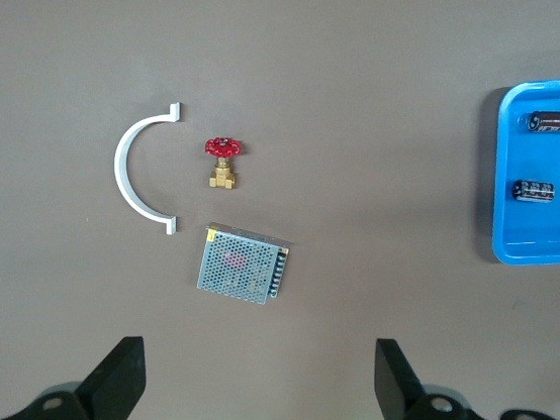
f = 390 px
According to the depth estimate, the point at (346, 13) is 54.7 cm from the camera.
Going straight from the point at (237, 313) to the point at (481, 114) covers 48.9 cm.
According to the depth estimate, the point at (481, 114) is 56.5 cm from the camera.
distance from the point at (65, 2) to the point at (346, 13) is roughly 40.4 cm
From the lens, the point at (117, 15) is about 56.5 cm away.
